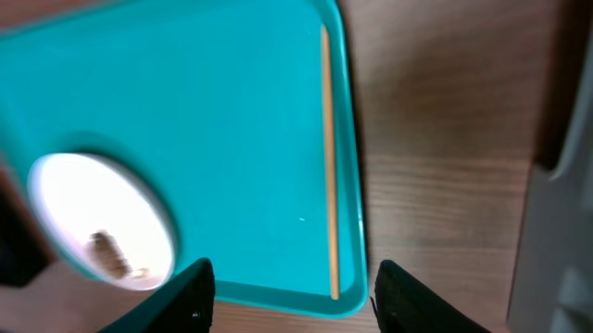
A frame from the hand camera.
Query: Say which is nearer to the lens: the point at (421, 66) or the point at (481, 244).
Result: The point at (421, 66) is closer.
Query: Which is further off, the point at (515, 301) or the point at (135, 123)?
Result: I think the point at (135, 123).
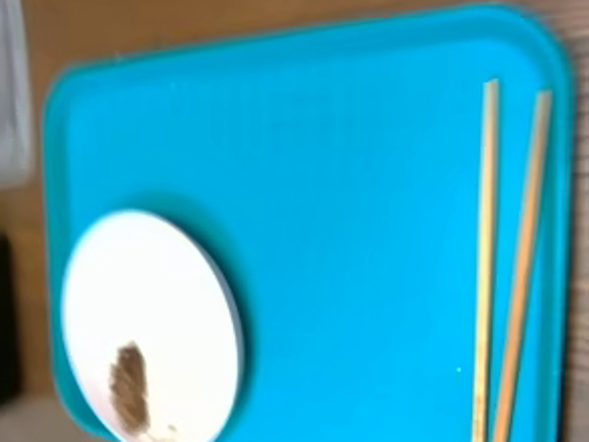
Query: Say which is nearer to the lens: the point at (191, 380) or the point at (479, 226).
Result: The point at (479, 226) is closer.
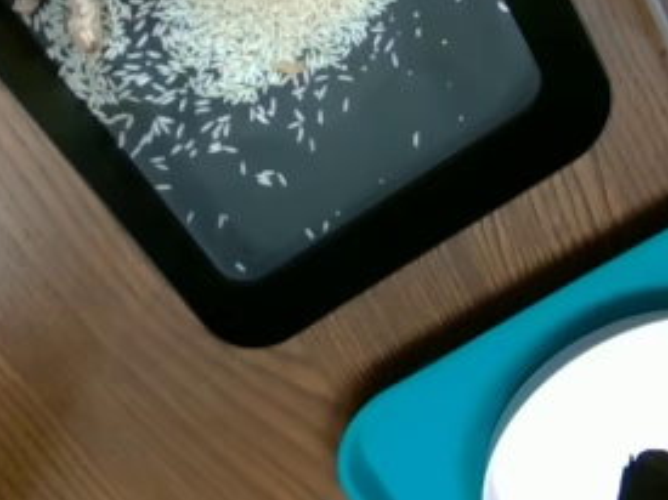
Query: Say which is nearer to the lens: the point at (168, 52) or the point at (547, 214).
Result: The point at (168, 52) is closer.
